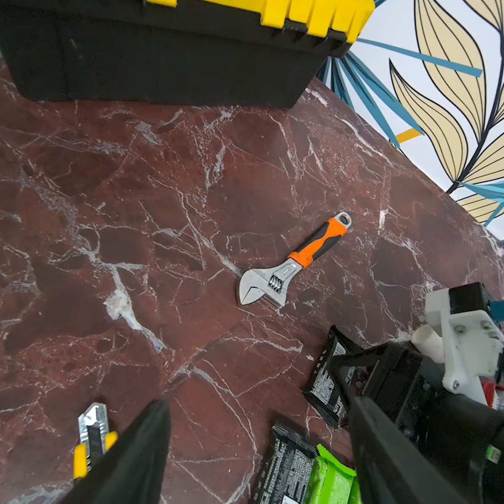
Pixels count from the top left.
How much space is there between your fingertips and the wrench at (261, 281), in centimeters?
21.2

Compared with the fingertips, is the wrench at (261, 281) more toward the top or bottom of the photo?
top

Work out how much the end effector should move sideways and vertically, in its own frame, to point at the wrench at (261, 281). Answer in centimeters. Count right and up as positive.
(0.3, -7.9)

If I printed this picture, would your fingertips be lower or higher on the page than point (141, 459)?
higher

